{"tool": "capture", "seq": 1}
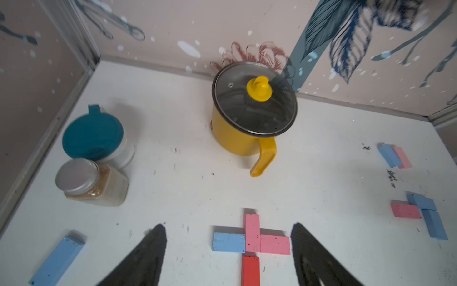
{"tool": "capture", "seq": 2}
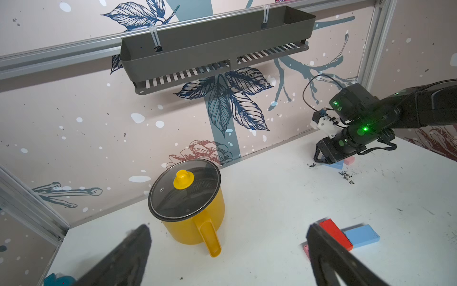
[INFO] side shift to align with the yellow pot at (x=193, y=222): 6.8 cm left
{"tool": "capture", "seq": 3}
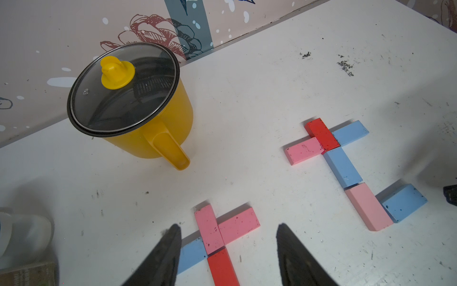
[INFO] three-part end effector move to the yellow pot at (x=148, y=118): 10.4 cm left / 1.5 cm up / 13.9 cm forward
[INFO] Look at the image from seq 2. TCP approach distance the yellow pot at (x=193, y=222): 15.5 cm
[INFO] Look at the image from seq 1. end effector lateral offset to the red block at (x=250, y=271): 4.1 cm right
